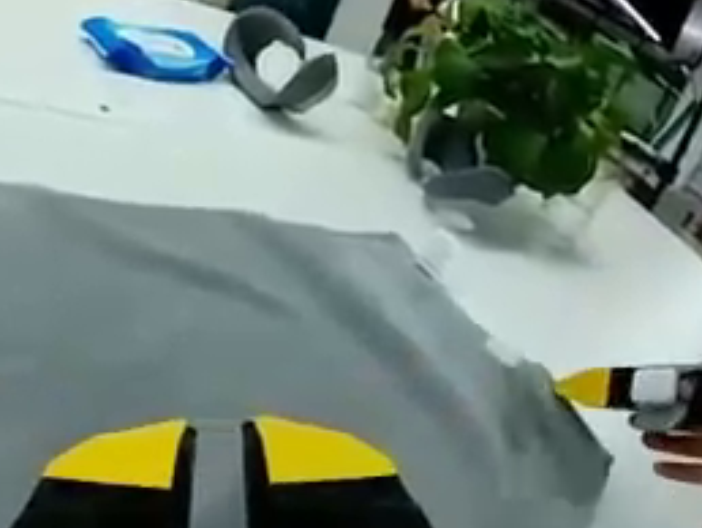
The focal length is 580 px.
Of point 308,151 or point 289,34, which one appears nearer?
point 308,151

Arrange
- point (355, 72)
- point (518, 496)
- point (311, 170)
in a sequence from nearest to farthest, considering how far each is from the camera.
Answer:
point (518, 496) < point (311, 170) < point (355, 72)

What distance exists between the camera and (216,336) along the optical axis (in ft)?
1.124

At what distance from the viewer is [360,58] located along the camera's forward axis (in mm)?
1320

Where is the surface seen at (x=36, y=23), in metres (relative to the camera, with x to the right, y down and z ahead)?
(-0.382, -0.289, 0.587)

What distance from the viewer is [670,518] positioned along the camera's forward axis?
412mm

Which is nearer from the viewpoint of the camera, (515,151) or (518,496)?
(518,496)

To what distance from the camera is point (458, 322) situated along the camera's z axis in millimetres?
512

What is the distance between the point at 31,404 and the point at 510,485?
29.6cm

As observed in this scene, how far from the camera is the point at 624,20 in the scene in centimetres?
456.5

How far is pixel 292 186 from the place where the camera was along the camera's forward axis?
1.858ft

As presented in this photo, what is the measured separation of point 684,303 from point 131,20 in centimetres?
110.8

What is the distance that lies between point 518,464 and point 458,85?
519 millimetres

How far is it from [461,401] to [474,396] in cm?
1.9

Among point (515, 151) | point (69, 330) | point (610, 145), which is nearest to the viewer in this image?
point (69, 330)

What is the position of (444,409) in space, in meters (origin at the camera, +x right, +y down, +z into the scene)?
(0.068, 0.104, 0.398)

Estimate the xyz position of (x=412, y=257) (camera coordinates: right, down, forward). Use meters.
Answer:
(0.060, -0.006, 0.570)

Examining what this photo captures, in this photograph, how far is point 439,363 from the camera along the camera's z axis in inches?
17.43

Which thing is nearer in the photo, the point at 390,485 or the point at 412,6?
the point at 390,485

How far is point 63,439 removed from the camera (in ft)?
0.758

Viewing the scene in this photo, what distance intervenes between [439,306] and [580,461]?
0.626 ft

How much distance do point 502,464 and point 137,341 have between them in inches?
10.02

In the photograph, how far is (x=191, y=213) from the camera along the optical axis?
1.428 feet
